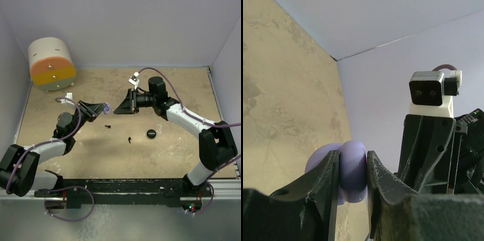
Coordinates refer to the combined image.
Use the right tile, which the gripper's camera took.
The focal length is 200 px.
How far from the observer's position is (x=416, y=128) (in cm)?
24.2

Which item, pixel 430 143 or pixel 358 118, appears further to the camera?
pixel 358 118

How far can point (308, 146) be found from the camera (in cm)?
47.3

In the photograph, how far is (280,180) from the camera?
1.150ft

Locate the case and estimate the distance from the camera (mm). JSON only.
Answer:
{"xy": [351, 168], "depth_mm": 132}

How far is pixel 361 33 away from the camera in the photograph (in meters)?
0.755

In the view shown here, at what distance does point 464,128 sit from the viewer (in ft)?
0.786

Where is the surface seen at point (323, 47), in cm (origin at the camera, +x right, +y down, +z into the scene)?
(-16.2, -29.4, 77.9)

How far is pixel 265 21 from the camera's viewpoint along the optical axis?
434 millimetres

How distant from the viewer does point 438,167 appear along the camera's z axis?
230 mm

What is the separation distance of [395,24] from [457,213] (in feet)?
2.676

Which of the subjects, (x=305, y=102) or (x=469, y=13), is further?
(x=469, y=13)

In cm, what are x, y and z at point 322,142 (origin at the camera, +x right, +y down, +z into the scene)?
(-11.5, 6.0, 55.0)

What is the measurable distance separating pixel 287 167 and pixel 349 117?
19.46 inches

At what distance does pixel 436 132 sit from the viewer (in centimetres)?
22.8

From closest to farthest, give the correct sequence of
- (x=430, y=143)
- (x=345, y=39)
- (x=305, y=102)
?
(x=430, y=143) → (x=305, y=102) → (x=345, y=39)

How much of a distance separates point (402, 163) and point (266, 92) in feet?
0.979

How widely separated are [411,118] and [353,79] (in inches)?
26.04
